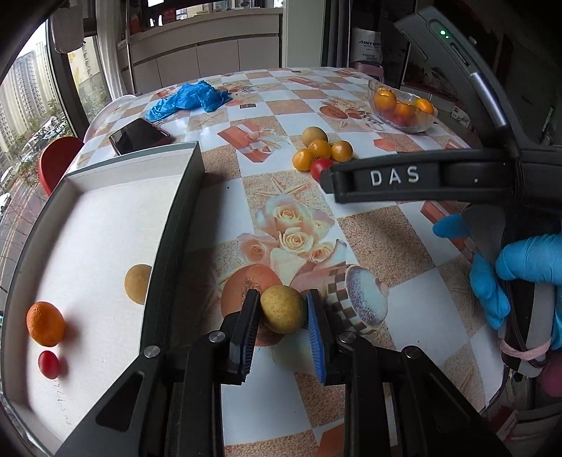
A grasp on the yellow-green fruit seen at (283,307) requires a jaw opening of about 0.9 in.
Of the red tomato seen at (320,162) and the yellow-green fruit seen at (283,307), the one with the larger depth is the red tomato.
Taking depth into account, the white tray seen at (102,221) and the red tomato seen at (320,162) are 8.6 in apart.
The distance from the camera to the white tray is 6.3 in.
